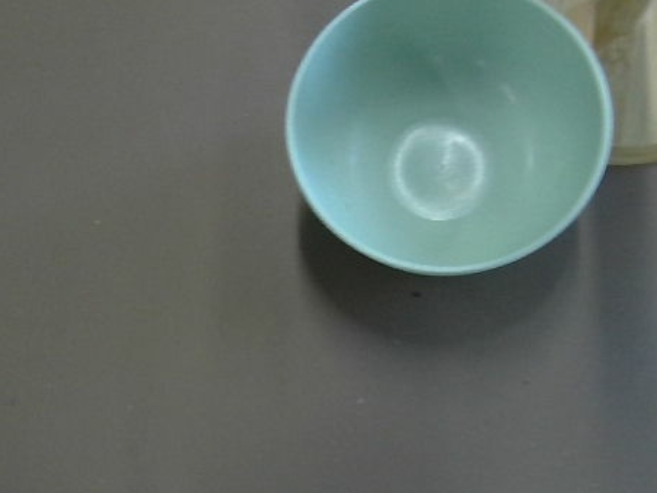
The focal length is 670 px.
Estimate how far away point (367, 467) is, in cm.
31.2
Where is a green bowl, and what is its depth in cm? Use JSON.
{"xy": [450, 122], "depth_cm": 32.8}
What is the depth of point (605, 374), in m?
0.309
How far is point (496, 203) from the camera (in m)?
0.316
